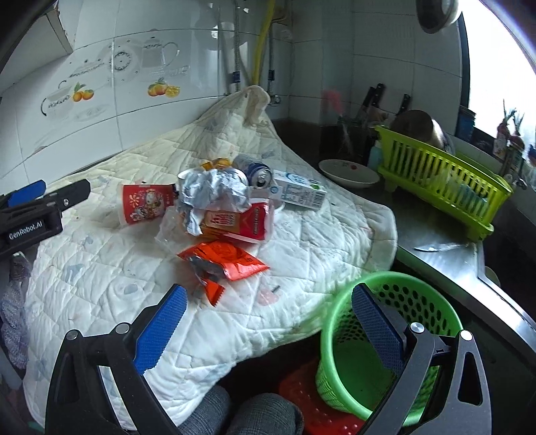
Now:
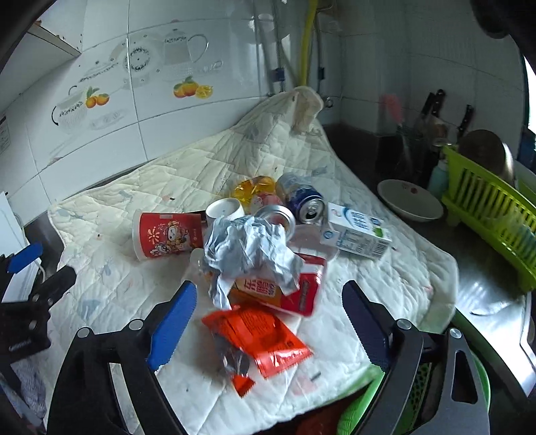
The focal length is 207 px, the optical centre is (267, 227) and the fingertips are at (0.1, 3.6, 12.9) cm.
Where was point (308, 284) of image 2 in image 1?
[258, 210]
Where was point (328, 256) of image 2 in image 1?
[275, 205]
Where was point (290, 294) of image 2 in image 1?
[245, 215]
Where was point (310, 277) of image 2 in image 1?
[259, 205]
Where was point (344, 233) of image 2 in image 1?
[287, 187]
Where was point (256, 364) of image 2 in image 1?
[224, 273]
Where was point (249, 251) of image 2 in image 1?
[214, 186]
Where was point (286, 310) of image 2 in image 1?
[244, 237]
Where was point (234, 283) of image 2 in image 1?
[203, 219]
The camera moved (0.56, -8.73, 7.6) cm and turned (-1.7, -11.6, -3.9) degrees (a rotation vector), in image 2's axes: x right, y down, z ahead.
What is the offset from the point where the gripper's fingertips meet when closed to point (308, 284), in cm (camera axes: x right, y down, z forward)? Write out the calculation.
Match in image 1: (258, 210)
Lens distortion: small
With the camera's turn undone = (258, 210) rotated by (1.7, 11.6, 3.9) degrees = (302, 204)
Disparity in y = 204 - 284 = -80 px
Pixels from centre = 204 - 227 = -23 px
Depth = (focal length × move down - pixels from centre × move ahead) / disparity = (207 × (-8.73) - (-23) × 7.6) / (-80) = (-1807.11 - (-174.8)) / (-80) = -1632.31 / (-80) = 20.4 cm
Right of the camera ≈ 4.3 cm
Down from the camera ≈ 5.8 cm
Offset = (right, down, depth) - fingertips = (4.3, 5.8, 20.4) - (0.1, 3.6, 12.9) = (4.2, 2.2, 7.5) cm
Between the fingers? no
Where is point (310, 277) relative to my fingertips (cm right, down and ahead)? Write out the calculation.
Match in image 1: (259, 205)
Lens distortion: small
With the camera's turn undone = (259, 205) rotated by (1.7, 11.6, 3.9) degrees = (303, 199)
Disparity in y = 199 - 277 = -78 px
Pixels from centre = 199 - 227 = -28 px
Depth = (focal length × move down - pixels from centre × move ahead) / disparity = (207 × (-8.73) - (-28) × 7.6) / (-78) = (-1807.11 - (-212.8)) / (-78) = -1594.31 / (-78) = 20.4 cm
Right of the camera ≈ 4.4 cm
Down from the camera ≈ 5.1 cm
Offset = (right, down, depth) - fingertips = (4.4, 5.1, 20.4) - (0.1, 3.6, 12.9) = (4.3, 1.5, 7.5) cm
Between the fingers? no
